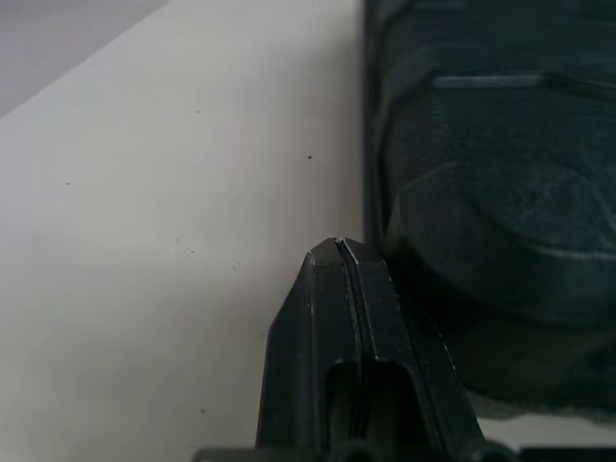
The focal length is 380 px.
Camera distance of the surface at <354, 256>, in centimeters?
about 7.4 centimeters
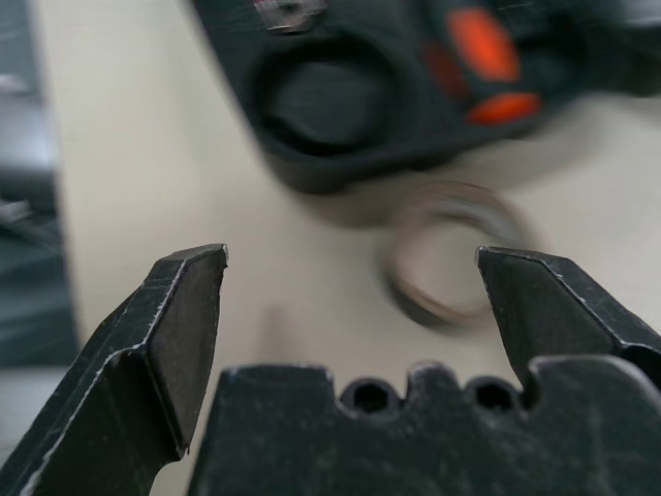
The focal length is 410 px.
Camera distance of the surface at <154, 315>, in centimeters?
about 6.4 centimeters
